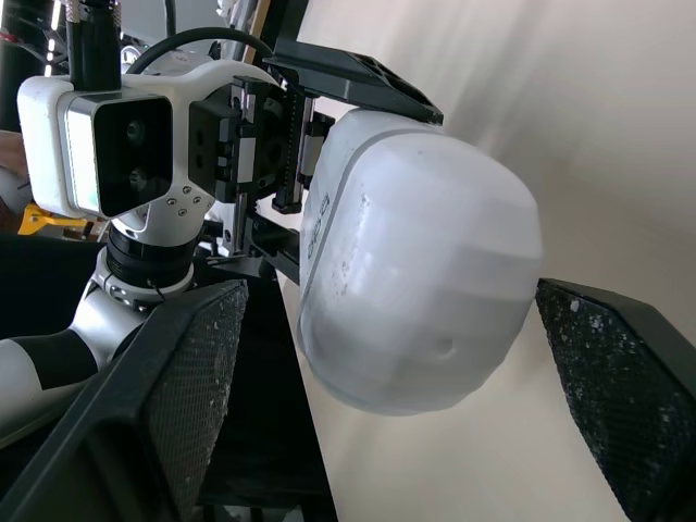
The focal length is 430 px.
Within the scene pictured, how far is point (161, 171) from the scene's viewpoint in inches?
6.56

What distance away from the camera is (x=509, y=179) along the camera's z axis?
8.6 cm

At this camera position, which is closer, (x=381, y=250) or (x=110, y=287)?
(x=381, y=250)

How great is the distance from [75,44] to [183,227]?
139 mm

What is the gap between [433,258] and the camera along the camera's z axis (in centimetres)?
7.6

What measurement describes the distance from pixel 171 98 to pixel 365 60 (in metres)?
0.084

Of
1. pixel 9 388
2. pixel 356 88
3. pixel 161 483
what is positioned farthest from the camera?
pixel 9 388

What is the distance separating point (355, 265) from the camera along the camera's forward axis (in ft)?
0.277

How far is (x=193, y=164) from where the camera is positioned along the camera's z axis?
181mm

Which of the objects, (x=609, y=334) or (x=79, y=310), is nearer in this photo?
(x=609, y=334)

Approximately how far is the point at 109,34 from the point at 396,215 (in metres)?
0.127

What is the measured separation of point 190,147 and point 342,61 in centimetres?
7.9

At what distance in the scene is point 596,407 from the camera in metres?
0.075

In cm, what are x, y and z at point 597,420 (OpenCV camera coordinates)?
(4.4, 2.8, 7.5)

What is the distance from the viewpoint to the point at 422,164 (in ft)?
0.273

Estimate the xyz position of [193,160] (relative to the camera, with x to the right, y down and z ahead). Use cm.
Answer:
(-6.7, -4.3, 18.0)

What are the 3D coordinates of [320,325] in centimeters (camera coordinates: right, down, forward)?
(-0.6, 1.4, 9.2)

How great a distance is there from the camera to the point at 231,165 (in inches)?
6.59

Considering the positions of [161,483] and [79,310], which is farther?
[79,310]

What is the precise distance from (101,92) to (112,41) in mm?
18

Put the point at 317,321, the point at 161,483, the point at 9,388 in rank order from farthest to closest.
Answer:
1. the point at 9,388
2. the point at 317,321
3. the point at 161,483

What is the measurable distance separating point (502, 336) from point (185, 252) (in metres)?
0.248

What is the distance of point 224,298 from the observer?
8.6cm
